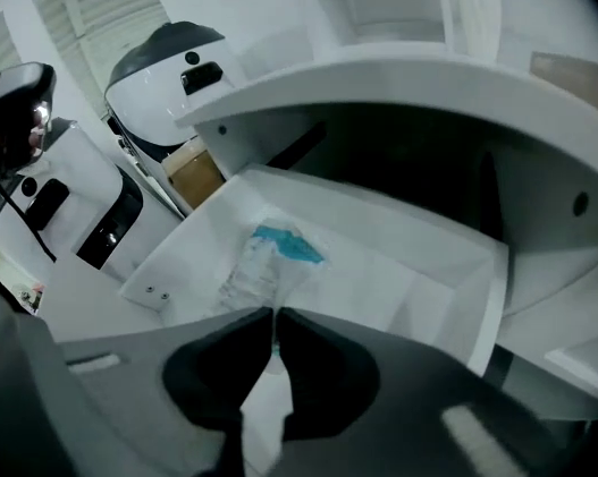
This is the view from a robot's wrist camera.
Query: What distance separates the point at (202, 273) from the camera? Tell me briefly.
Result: Maybe 27.2 cm.
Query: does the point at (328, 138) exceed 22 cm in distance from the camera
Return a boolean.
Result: True
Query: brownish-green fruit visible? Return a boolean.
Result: False
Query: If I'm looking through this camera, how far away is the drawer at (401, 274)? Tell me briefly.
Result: The drawer at (401, 274) sits about 21.1 cm away.
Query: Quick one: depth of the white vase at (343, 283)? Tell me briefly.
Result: I can't tell, because I don't see any white vase.
